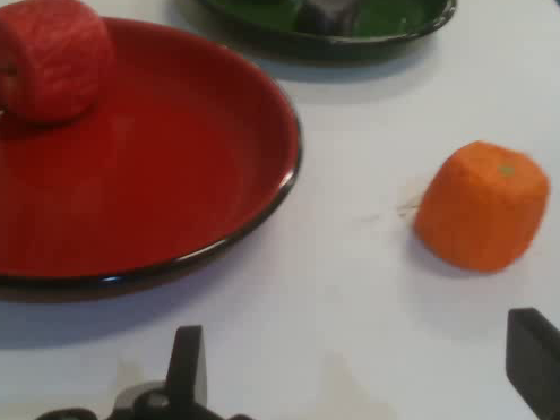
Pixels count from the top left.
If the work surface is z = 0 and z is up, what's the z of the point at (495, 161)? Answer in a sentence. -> It's 5.7cm up.
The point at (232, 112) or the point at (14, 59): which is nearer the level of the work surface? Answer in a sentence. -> It's the point at (232, 112).
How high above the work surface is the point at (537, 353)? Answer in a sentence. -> Its height is 14.3cm.
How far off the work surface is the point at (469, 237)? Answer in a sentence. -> It's 2.3cm up.
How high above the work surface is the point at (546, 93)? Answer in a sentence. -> Its height is 0.0cm.
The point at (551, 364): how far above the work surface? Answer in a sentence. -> Its height is 14.7cm.
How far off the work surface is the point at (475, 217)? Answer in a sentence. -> Its height is 3.6cm.
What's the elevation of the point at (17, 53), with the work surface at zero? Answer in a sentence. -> Its height is 5.3cm.
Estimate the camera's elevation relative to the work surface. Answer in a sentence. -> It's 26.0cm up.
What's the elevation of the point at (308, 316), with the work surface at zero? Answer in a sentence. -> Its height is 0.0cm.
